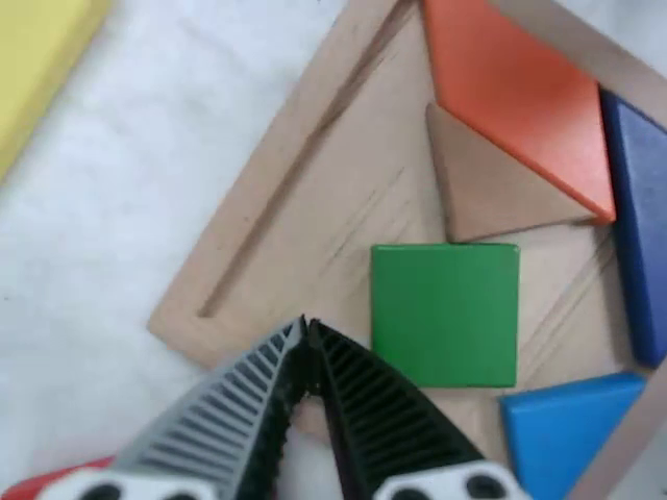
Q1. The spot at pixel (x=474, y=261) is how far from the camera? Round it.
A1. approximately 11 cm

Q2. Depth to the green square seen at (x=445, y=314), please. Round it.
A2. approximately 11 cm

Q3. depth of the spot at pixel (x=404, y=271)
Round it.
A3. approximately 11 cm

